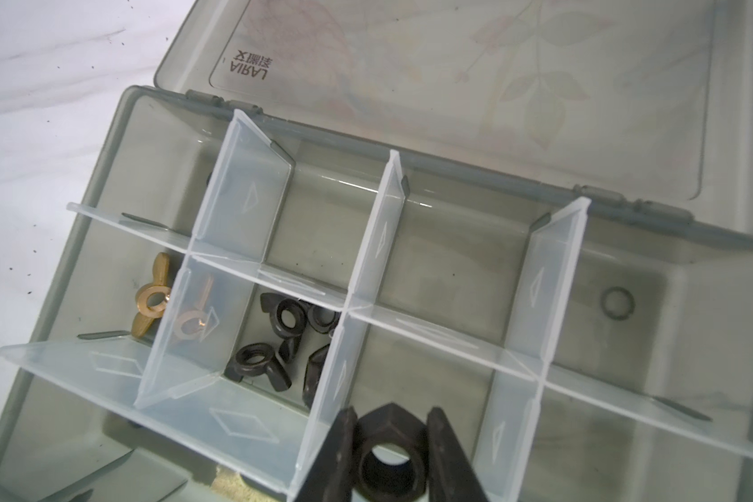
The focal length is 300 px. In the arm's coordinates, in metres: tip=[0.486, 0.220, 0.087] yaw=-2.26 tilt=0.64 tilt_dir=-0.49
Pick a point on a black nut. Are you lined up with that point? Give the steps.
Black nut: at (391, 485)
Where the gripper would land, going straight down: (384, 425)
Error right in the picture: about 0.003 m
Error up in the picture: about -0.014 m
Picture right, in the arm's axes = (cos(yaw), sin(yaw)) = (cos(-2.26), sin(-2.26)) = (-0.636, -0.772)
Picture up, in the arm's axes = (-sin(yaw), cos(yaw)) = (0.772, -0.636)
Move = error right * picture right + error up * picture up = 0.003 * (-0.636, -0.772) + (-0.014) * (0.772, -0.636) = (-0.013, 0.007) m
Target = tip + move = (0.486, 0.220) + (-0.013, 0.007) = (0.473, 0.227) m
Distance to move = sqrt((-0.013)^2 + 0.007^2) = 0.015 m
Lined up (within 0.02 m)? 0.015 < 0.02, so yes
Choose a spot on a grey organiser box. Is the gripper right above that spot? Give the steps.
Grey organiser box: at (569, 198)
Where the gripper would land, going straight down: (384, 425)
Error right in the picture: about 0.070 m
Error up in the picture: about 0.073 m
Picture right, in the arm's axes = (cos(yaw), sin(yaw)) = (cos(-2.26), sin(-2.26)) = (-0.636, -0.772)
Picture up, in the arm's axes = (-sin(yaw), cos(yaw)) = (0.772, -0.636)
Move = error right * picture right + error up * picture up = 0.070 * (-0.636, -0.772) + 0.073 * (0.772, -0.636) = (0.012, -0.100) m
Target = tip + move = (0.486, 0.220) + (0.012, -0.100) = (0.498, 0.120) m
Distance to move = sqrt(0.012^2 + (-0.100)^2) = 0.101 m
Lined up (within 0.02 m)? 0.101 >= 0.02, so no
